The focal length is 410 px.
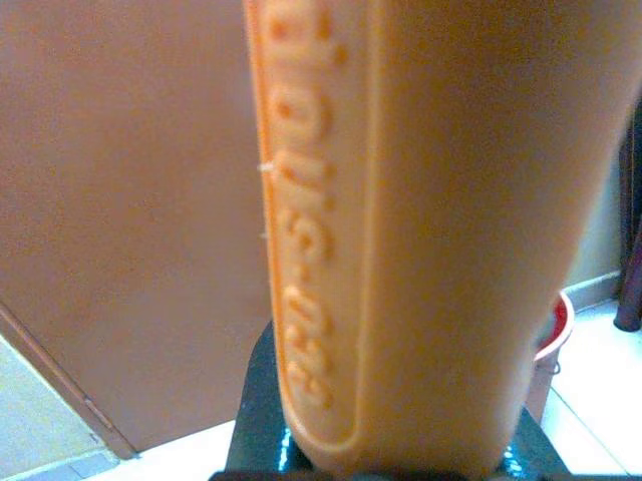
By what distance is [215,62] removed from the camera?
2.038 feet

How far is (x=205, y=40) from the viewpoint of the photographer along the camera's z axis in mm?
604

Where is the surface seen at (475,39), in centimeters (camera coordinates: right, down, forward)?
(1.5, -2.0, 4.2)

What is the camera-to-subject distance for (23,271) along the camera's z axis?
726 mm

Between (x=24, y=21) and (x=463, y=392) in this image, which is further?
(x=24, y=21)

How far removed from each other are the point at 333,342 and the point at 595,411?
1.035 m

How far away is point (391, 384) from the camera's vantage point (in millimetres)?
63

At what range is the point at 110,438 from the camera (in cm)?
95.1

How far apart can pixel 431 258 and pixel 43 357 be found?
991mm

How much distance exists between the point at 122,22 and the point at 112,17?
1.3 cm

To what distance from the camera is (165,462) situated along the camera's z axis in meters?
0.972

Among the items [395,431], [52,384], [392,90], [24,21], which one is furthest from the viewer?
[52,384]

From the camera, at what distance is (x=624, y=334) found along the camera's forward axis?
989 millimetres

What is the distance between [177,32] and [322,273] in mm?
650

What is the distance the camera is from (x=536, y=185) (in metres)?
0.048

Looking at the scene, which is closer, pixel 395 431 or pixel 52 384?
pixel 395 431

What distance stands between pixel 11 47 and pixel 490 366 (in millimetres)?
732

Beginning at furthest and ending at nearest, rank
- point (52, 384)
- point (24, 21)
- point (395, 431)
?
point (52, 384) > point (24, 21) > point (395, 431)

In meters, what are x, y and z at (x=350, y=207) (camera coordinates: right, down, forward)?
(0.003, -0.004, 0.055)

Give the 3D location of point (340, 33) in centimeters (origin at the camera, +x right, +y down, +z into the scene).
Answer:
(0.2, -2.3, 4.6)

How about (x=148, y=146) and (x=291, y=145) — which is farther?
(x=148, y=146)

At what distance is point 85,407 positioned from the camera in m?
0.896
